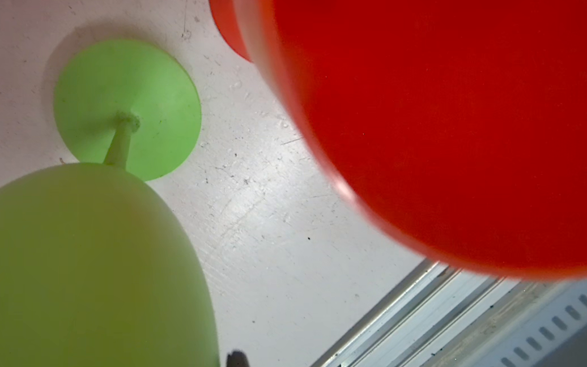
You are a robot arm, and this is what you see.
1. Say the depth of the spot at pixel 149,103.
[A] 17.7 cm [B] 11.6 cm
[A]
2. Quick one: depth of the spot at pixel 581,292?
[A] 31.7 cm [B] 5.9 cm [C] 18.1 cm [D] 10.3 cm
[A]
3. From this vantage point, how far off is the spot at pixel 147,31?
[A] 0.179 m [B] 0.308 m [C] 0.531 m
[A]
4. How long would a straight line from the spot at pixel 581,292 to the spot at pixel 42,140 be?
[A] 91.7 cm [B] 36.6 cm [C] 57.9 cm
[B]
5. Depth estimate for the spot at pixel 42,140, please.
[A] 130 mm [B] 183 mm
[B]
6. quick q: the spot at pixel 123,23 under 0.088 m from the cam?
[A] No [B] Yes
[A]
